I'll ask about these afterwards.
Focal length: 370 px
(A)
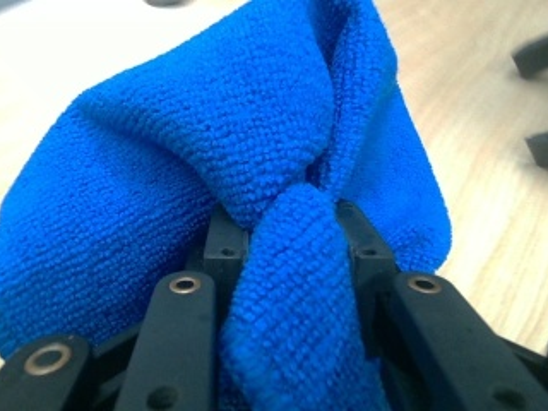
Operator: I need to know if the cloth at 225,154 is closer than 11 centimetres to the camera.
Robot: Yep.
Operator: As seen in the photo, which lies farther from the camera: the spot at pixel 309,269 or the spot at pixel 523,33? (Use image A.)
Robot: The spot at pixel 523,33.
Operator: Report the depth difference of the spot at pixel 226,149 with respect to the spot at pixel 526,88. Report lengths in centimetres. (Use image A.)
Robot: -20.0 centimetres.
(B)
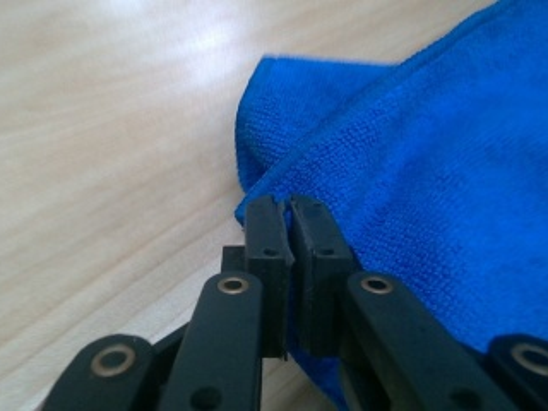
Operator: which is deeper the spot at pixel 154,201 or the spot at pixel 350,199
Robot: The spot at pixel 154,201.
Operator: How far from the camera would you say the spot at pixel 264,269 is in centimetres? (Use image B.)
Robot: 7.7 centimetres.
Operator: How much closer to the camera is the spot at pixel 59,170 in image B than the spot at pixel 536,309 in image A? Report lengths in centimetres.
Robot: 2.7 centimetres.
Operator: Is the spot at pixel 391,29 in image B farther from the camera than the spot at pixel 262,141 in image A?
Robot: Yep.
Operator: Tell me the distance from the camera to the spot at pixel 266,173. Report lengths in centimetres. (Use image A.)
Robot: 8.7 centimetres.
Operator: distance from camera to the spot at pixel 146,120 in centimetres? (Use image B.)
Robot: 17.5 centimetres.
